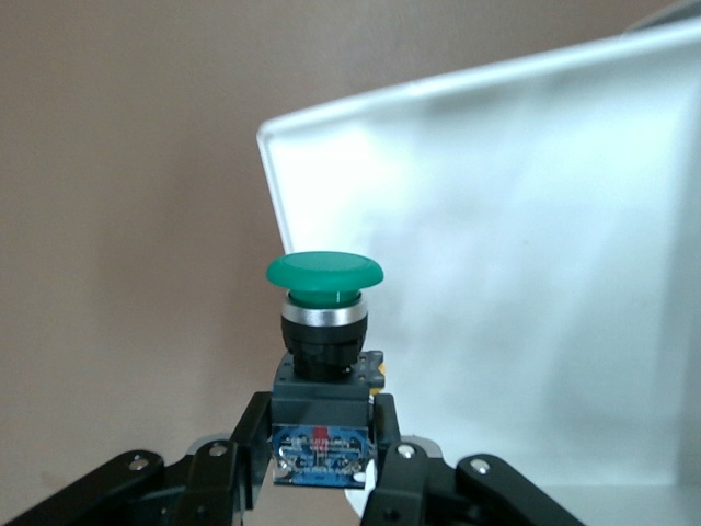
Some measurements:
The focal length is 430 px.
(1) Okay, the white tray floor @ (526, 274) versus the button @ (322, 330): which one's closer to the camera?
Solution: The button is closest.
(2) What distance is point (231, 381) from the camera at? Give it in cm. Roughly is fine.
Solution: Roughly 37 centimeters.
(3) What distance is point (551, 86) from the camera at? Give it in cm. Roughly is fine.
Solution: It's about 22 centimeters away.
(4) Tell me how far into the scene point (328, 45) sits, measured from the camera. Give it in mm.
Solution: Approximately 279 millimeters.
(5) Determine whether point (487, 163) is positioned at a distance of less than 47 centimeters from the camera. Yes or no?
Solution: yes
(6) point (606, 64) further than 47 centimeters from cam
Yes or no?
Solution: no
